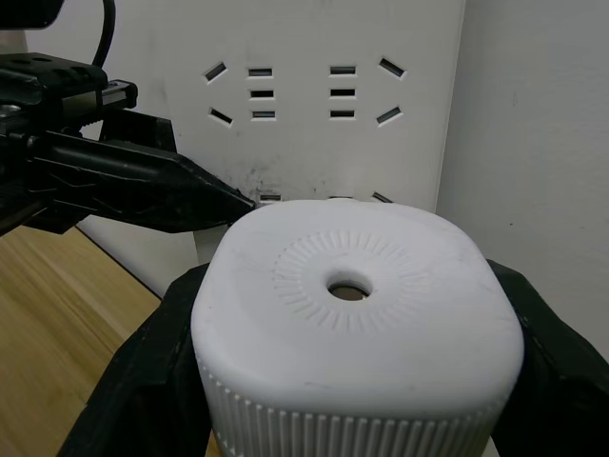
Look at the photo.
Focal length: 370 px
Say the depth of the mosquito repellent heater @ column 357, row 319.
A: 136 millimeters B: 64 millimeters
B

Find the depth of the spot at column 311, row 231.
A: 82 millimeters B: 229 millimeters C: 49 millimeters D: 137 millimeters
A

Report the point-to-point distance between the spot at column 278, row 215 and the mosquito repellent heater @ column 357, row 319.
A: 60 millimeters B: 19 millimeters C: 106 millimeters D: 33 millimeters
D

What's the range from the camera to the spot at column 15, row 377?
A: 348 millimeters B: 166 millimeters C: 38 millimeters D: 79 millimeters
A

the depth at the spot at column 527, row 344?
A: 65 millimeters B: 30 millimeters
A

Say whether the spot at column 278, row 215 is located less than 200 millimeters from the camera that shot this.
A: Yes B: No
A

